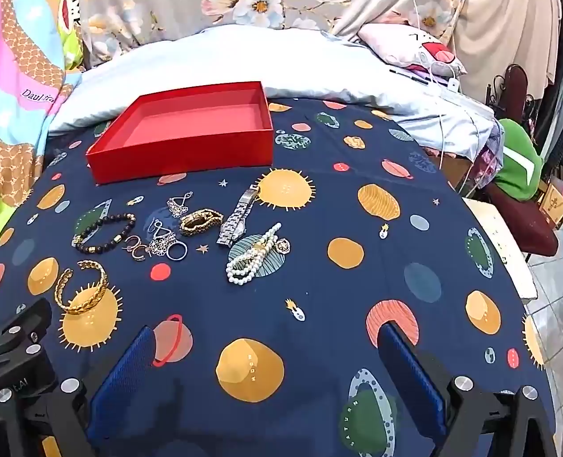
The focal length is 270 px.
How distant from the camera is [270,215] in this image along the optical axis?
0.28 m

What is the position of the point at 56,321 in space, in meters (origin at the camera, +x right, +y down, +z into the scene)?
(-0.203, 0.080, 0.177)

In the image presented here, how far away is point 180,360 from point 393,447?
0.539 feet

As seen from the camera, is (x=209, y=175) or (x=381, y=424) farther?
(x=209, y=175)

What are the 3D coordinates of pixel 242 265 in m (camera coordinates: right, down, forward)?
(-0.033, 0.031, 0.234)

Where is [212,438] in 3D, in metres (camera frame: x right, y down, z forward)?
(-0.043, 0.133, 0.134)

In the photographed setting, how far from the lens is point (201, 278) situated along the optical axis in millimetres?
223

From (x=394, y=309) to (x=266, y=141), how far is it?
22.5cm

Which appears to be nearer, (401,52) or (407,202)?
(407,202)

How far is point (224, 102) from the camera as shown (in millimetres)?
485

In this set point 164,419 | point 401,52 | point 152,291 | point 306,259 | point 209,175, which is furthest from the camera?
point 401,52

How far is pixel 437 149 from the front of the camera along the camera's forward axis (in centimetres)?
55.2

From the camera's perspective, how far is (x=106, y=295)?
7.97 inches

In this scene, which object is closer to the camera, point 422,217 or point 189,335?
point 189,335

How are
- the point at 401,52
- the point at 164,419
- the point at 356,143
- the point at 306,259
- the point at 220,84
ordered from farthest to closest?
the point at 401,52
the point at 220,84
the point at 356,143
the point at 306,259
the point at 164,419

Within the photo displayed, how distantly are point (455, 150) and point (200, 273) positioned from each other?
2.071 ft

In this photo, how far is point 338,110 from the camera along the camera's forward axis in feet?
1.60

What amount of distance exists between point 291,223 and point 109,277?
0.603 feet

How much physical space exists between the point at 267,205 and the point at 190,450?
0.23 m

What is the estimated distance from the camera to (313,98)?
1.695 feet

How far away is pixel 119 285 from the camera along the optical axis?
211mm

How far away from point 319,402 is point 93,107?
2.149 ft

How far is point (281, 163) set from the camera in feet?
1.12
